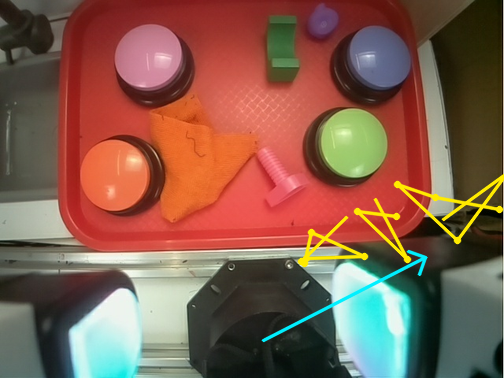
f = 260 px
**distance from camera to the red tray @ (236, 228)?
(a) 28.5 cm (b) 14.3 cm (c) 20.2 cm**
(a)

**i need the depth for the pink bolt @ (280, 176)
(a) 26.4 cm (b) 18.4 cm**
(a)

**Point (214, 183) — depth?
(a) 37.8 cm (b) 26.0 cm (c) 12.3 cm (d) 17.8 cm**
(b)

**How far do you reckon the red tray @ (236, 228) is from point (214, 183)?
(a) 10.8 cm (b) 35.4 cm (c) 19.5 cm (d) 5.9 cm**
(d)

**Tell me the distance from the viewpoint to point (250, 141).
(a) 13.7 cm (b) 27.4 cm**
(b)

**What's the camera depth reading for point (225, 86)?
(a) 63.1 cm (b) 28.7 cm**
(b)

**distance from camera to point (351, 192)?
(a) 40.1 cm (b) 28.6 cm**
(b)

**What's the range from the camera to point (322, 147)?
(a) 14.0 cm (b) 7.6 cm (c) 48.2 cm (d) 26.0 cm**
(d)

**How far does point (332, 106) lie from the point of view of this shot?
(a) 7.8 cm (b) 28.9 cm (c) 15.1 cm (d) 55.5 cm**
(b)

